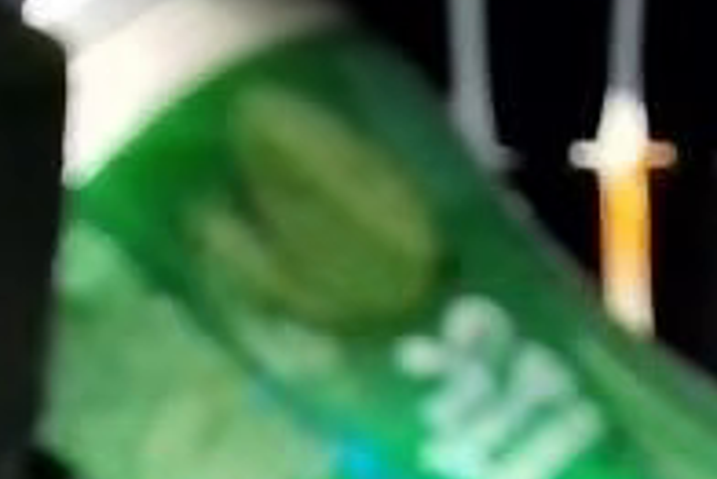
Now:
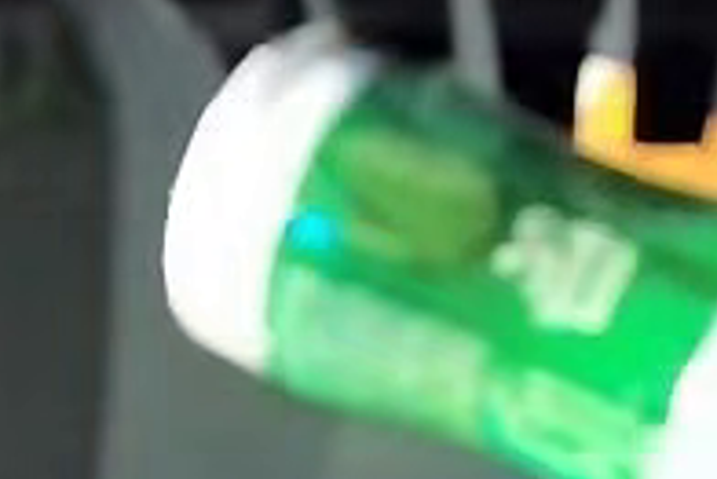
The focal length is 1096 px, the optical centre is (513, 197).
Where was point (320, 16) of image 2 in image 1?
hidden
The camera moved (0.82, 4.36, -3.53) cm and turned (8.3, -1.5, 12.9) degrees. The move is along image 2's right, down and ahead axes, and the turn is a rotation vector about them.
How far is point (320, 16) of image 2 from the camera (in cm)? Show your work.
Match in image 1: hidden, so can't triangulate
Estimated depth ~ 16.6 cm
